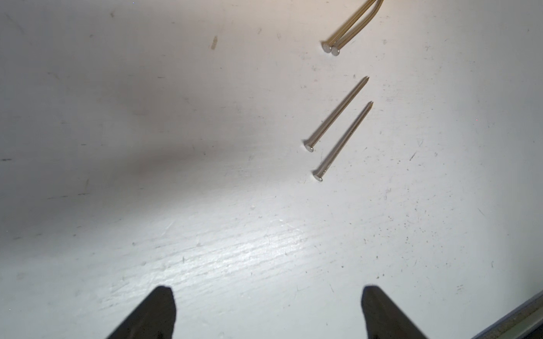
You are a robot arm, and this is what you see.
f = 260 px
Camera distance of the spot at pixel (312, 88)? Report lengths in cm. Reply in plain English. The distance from the camera to the spot at pixel (312, 88) is 17.8 cm.
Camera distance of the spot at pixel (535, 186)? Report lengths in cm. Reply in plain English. The distance from the camera to the spot at pixel (535, 186) is 33.7 cm.
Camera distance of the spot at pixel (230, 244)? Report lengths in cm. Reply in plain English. The distance from the camera to the spot at pixel (230, 244) is 16.7 cm.
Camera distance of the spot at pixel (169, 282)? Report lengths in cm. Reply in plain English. The distance from the camera to the spot at pixel (169, 282) is 15.4 cm.
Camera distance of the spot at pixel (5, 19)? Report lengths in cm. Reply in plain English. The distance from the camera to the spot at pixel (5, 19) is 10.8 cm.
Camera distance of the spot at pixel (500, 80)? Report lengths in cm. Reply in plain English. The distance from the camera to the spot at pixel (500, 80) is 27.7 cm.
